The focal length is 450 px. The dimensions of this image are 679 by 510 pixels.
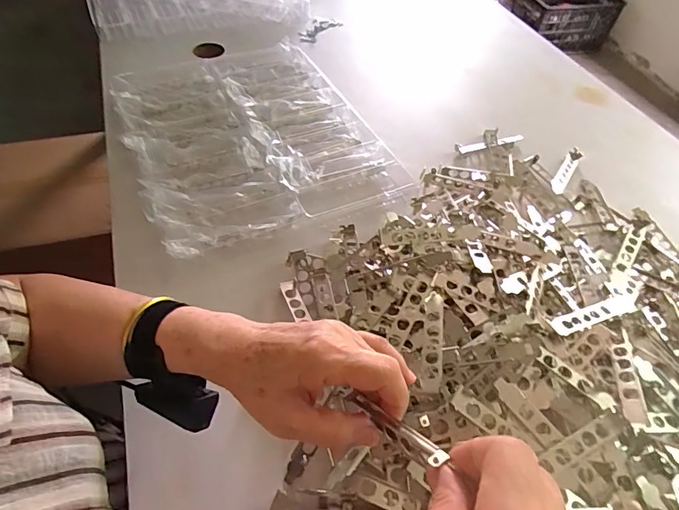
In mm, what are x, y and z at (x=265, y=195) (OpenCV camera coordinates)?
(-95, -77, 580)

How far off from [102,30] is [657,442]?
104.2 cm

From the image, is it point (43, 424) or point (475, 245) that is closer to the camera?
point (43, 424)

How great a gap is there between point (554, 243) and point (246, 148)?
0.427 meters

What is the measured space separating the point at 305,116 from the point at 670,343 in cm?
56.0

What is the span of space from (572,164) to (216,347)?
613 mm

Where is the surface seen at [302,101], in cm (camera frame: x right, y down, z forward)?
(-5.9, -24.6, 71.8)

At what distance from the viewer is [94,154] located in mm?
958

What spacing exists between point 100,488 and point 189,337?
10.8cm

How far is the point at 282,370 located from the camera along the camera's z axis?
0.290m

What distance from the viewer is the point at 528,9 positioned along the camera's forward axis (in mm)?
2311

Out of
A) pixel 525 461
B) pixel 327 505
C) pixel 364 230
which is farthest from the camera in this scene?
pixel 364 230

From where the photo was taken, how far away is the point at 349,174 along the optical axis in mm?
623

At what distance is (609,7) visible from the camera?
2.250 metres

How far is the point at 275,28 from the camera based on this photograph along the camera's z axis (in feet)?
2.925

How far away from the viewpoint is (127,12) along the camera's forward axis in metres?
0.881

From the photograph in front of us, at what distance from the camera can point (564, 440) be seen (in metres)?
0.379

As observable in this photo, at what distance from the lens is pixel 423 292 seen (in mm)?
474

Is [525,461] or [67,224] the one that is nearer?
[525,461]

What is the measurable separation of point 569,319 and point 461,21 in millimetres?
847

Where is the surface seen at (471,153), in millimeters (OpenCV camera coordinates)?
(208, -159, 702)

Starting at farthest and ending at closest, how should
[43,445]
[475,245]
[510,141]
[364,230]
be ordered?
[510,141] > [364,230] > [475,245] > [43,445]

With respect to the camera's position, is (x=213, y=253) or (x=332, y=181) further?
(x=332, y=181)
